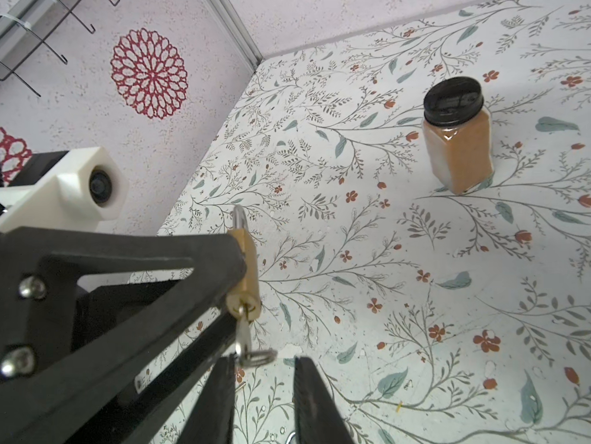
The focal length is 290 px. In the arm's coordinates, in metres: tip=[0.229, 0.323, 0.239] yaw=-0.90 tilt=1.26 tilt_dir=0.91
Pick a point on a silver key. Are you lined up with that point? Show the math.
Silver key: at (243, 335)
Where the gripper would land if lowered straight down: (424, 433)
Gap right in the picture ≈ -0.007 m
Gap up in the picture ≈ 0.013 m
Picture right, in the arm's axes = (cos(yaw), sin(yaw)) = (cos(-0.90), sin(-0.90)) = (0.622, -0.783)
Picture up, in the arm's axes = (-sin(yaw), cos(yaw)) = (0.783, 0.622)
Move = gap right × picture right + gap up × picture up = -0.007 × (0.622, -0.783) + 0.013 × (0.783, 0.622) = (0.006, 0.014) m
Target = tip + move = (0.229, 0.323) + (0.006, 0.014) = (0.235, 0.337) m
Distance to move = √(0.006² + 0.014²) = 0.015 m
Lined up (within 0.02 m)? 0.015 < 0.02, so yes
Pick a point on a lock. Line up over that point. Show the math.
Lock: at (247, 270)
Where the gripper would land if lowered straight down: (424, 433)
Gap right in the picture ≈ 0.004 m
Gap up in the picture ≈ 0.028 m
Picture right, in the arm's axes = (cos(yaw), sin(yaw)) = (cos(-0.90), sin(-0.90)) = (0.622, -0.783)
Picture up, in the arm's axes = (-sin(yaw), cos(yaw)) = (0.783, 0.622)
Move = gap right × picture right + gap up × picture up = 0.004 × (0.622, -0.783) + 0.028 × (0.783, 0.622) = (0.024, 0.014) m
Target = tip + move = (0.229, 0.323) + (0.024, 0.014) = (0.253, 0.337) m
Distance to move = √(0.024² + 0.014²) = 0.028 m
Lined up to begin with (within 0.02 m)? 0.028 ≥ 0.02, so no
